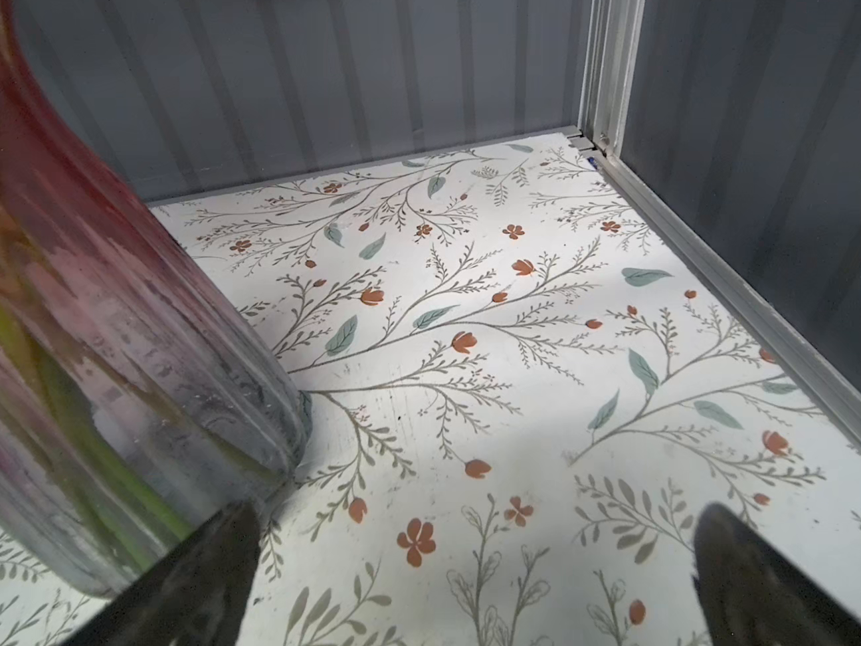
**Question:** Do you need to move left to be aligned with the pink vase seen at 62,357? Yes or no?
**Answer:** Yes.

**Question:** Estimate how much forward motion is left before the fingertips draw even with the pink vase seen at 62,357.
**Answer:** 38 millimetres.

